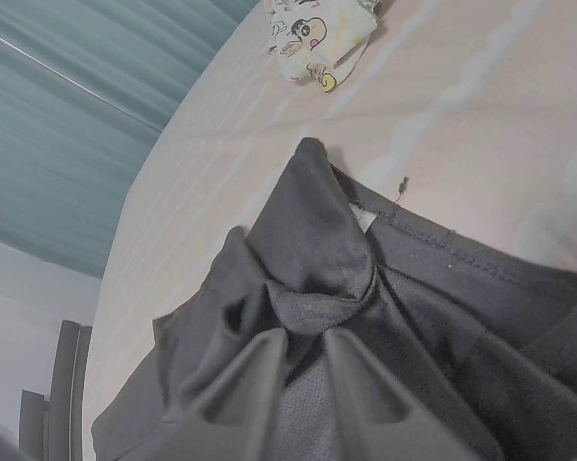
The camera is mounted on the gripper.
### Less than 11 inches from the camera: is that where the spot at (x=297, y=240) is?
yep

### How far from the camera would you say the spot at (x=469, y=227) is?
~8.6 centimeters

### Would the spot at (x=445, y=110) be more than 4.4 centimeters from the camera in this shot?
yep

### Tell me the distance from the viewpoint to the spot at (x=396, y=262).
~10.1 centimeters

